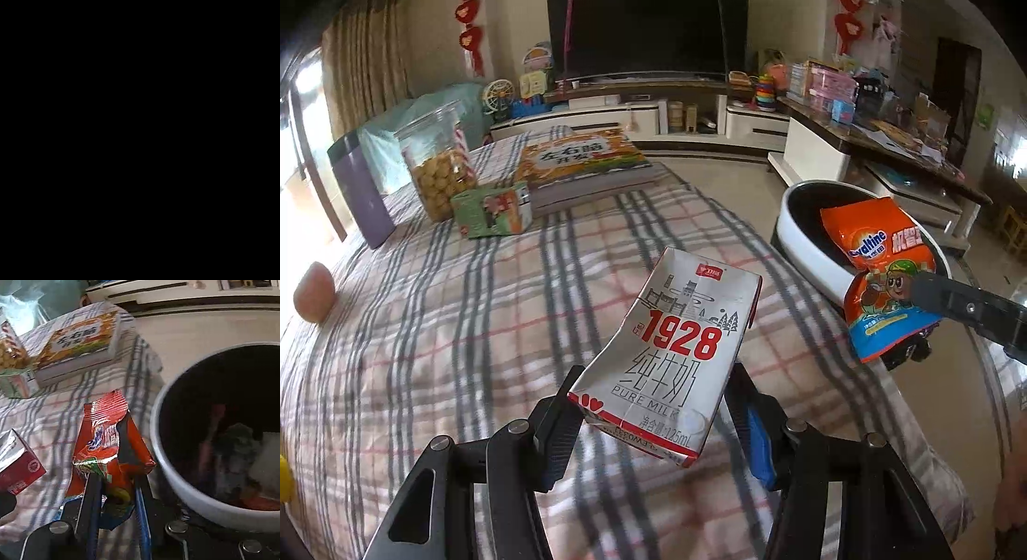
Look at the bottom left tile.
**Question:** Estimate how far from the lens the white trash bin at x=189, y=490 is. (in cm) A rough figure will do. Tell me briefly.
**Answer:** It's about 15 cm away.

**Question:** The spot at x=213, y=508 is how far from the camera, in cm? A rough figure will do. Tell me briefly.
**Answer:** 14 cm or so.

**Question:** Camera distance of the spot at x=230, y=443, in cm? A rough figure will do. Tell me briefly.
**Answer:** Estimated at 28 cm.

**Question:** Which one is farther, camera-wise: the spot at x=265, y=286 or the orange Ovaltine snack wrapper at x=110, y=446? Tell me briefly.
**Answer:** The spot at x=265, y=286, I'd say.

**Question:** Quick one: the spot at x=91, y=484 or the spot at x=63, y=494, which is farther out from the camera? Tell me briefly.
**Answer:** The spot at x=63, y=494, it's more distant.

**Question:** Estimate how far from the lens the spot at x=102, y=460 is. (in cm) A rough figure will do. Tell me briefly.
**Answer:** Roughly 12 cm from the viewpoint.

